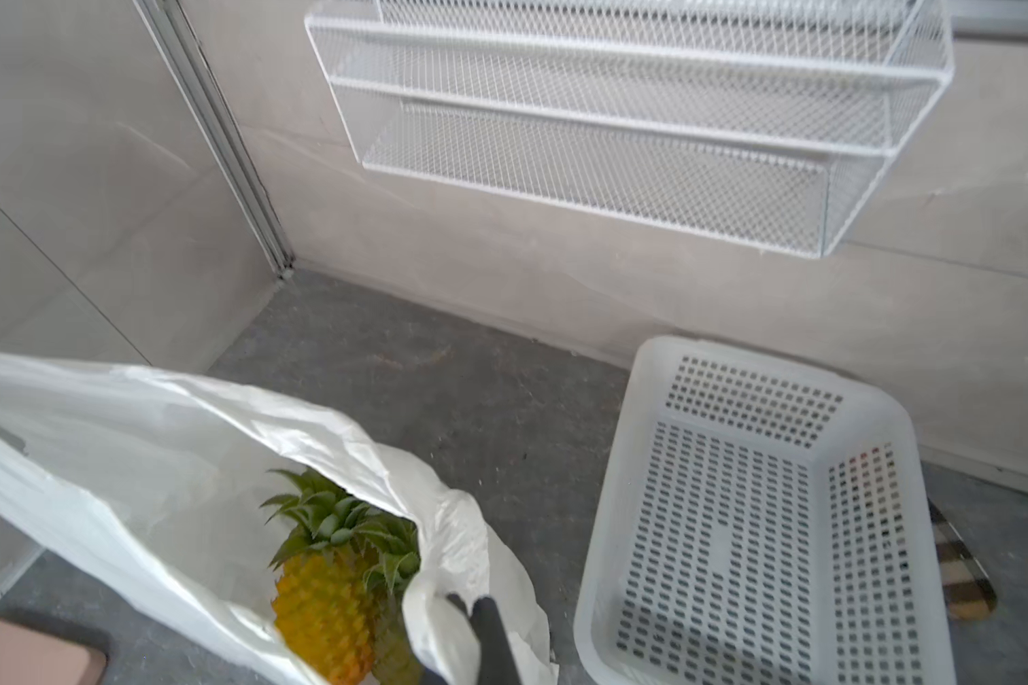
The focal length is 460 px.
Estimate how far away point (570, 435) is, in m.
0.588
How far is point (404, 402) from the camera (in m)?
0.636
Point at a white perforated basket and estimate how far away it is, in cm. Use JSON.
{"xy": [761, 616], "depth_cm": 45.4}
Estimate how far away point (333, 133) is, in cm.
61.6
